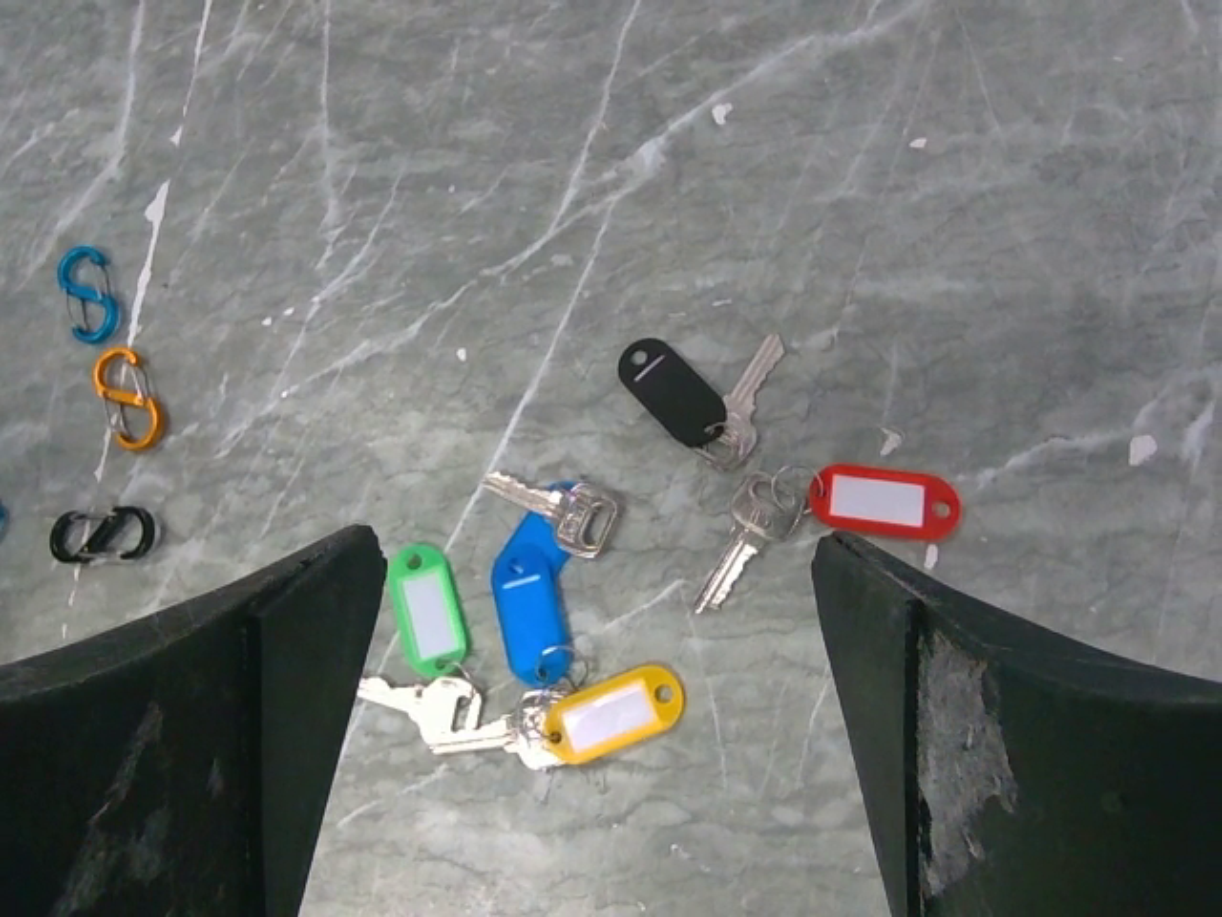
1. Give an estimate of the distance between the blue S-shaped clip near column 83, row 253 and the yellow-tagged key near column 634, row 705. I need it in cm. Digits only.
32.6
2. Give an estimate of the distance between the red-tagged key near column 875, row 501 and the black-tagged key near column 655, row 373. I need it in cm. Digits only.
8.9
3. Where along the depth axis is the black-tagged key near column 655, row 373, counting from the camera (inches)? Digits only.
10.9
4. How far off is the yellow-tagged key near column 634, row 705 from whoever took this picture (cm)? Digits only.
25.1
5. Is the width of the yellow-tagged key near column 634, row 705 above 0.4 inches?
Yep.
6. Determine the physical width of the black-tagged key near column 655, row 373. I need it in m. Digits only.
0.022
